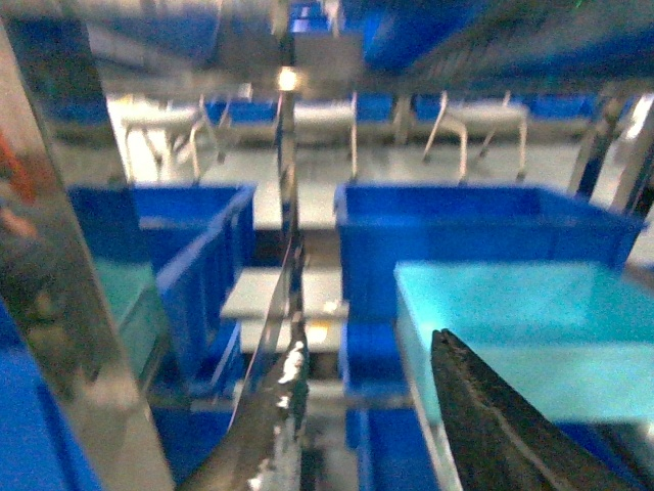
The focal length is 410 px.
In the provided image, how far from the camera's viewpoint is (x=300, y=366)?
0.083 metres

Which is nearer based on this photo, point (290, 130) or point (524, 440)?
point (524, 440)

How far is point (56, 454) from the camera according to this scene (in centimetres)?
29.2

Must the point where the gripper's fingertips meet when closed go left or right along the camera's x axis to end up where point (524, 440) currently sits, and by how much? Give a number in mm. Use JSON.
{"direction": "right", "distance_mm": 22}

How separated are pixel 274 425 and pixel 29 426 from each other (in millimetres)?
301

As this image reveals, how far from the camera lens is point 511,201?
93.2cm

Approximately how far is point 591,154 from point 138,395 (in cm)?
98.9

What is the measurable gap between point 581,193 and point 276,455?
3.356ft

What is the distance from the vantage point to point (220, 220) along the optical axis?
0.645 meters

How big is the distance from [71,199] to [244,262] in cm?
73.2

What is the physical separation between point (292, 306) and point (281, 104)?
42.1 cm

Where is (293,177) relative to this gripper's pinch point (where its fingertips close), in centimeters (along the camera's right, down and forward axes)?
(-9.0, -17.9, 74.1)

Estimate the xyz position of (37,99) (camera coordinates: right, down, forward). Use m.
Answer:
(-0.081, -0.043, 0.114)

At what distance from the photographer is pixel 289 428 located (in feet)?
0.252

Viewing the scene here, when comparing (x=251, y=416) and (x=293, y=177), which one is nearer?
(x=251, y=416)

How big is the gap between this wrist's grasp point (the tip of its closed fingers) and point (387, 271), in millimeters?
559

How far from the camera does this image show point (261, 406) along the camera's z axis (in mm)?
73

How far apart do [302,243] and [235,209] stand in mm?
201

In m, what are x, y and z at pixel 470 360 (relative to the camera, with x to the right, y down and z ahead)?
(0.027, 0.021, 0.082)

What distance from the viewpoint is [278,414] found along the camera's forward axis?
72 mm

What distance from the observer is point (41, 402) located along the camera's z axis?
10.75 inches

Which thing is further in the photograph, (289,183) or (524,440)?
(289,183)

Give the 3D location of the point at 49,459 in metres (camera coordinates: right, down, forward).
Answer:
(-0.202, 0.147, 0.293)

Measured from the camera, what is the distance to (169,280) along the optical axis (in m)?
0.394

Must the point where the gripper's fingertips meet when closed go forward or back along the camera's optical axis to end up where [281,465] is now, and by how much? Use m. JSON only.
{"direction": "back", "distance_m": 0.027}
